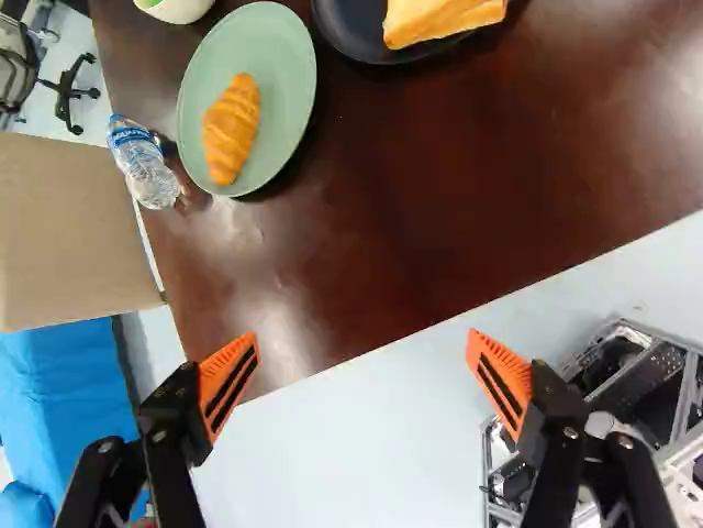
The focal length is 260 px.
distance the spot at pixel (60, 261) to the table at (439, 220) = 83.9cm
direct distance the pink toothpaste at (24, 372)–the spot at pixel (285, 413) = no pink toothpaste in view
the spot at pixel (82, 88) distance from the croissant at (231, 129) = 297.7cm
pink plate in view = false
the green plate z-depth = 33.5cm
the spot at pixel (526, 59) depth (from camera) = 23.4cm
